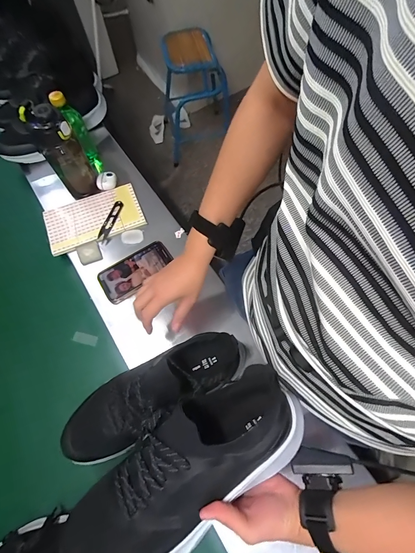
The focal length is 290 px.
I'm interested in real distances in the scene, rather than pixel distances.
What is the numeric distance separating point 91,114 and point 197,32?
1010mm

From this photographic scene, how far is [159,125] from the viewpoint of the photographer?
69.76 inches

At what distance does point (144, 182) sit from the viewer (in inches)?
28.44

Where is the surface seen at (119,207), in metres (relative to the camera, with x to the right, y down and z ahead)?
(-0.202, -0.159, 0.663)

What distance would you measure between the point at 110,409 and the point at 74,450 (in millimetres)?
80

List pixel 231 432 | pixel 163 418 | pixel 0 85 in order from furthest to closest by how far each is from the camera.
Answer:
pixel 0 85, pixel 231 432, pixel 163 418

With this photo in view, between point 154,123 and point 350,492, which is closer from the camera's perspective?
point 350,492

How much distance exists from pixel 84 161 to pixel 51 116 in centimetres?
13.1

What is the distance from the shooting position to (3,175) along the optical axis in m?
1.256

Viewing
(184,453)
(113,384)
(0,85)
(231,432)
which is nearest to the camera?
(184,453)

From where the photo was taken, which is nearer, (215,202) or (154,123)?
(215,202)

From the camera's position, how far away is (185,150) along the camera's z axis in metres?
1.654

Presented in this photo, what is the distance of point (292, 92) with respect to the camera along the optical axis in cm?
29.1

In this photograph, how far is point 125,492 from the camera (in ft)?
1.059

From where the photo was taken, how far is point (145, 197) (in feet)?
2.285

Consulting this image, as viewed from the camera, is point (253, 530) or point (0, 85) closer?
point (253, 530)

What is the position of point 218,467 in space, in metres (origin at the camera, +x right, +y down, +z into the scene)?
(0.012, 0.206, 0.313)

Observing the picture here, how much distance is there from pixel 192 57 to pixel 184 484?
1.670 metres

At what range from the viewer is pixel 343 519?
0.962ft

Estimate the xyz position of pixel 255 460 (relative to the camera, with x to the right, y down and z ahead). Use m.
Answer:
(0.054, 0.207, 0.325)

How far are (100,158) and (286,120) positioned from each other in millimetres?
623

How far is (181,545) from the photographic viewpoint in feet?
1.027

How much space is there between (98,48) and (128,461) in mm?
2249
